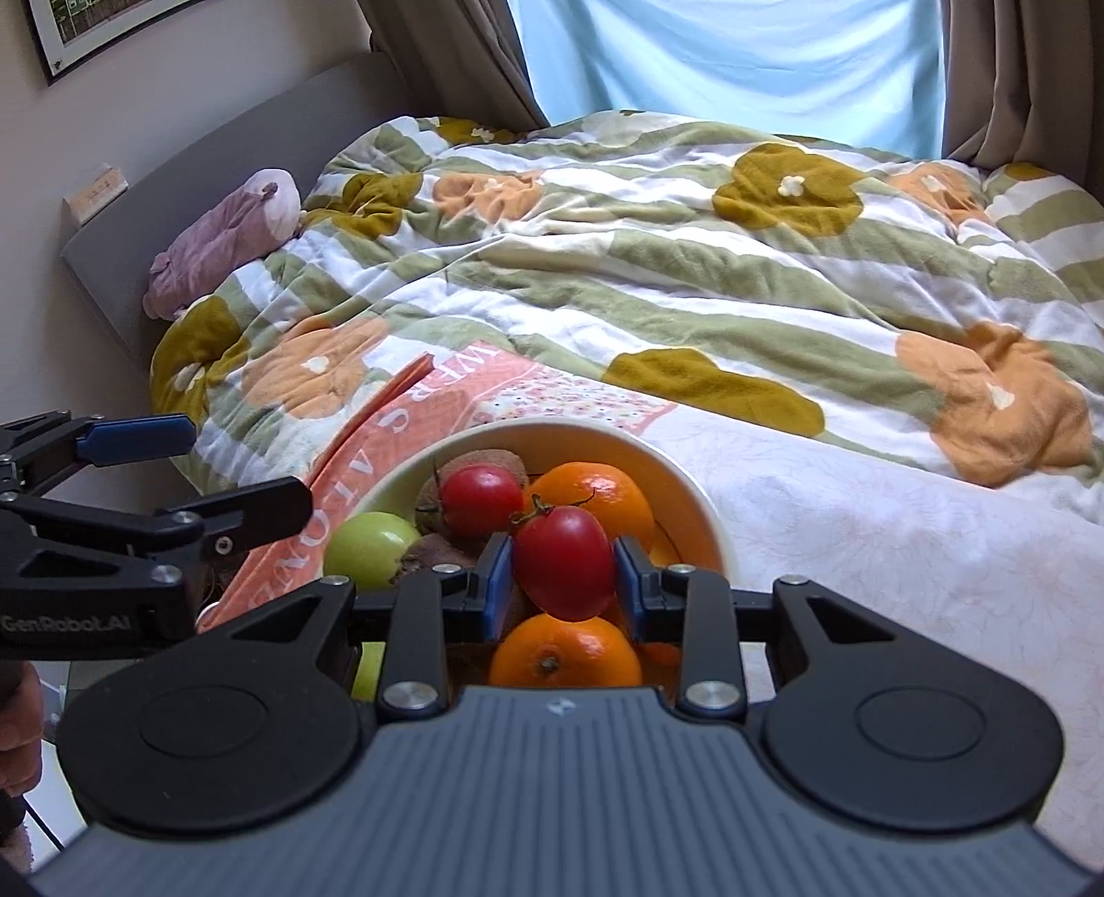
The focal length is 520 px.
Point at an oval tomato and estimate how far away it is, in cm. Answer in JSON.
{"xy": [561, 553], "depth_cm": 13.1}
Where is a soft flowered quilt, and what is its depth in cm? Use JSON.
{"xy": [864, 300], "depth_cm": 57.1}
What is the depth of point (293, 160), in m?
1.039
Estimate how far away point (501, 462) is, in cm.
25.0
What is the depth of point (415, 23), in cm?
109.7
